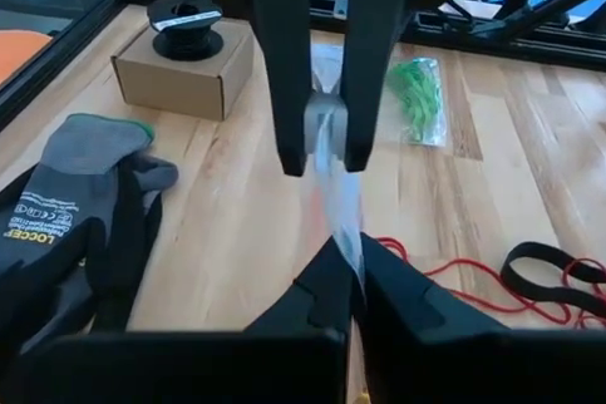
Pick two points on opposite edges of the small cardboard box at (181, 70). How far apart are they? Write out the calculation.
Real span ≈ 13.5 cm
Endpoints: (114, 70), (251, 70)
Span in pixels = 251 - 114 = 137 px
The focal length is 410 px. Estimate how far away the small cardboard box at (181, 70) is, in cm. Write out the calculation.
Depth = focal length · real span / span in pixels = 410 · 13.5 / 137 = 40.4 cm
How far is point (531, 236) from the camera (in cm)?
33.9
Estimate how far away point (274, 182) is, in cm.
35.3
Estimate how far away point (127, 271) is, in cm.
26.8
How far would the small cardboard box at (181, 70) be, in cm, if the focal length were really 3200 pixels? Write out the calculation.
Depth = focal length · real span / span in pixels = 3200 · 13.5 / 137 = 315.3 cm
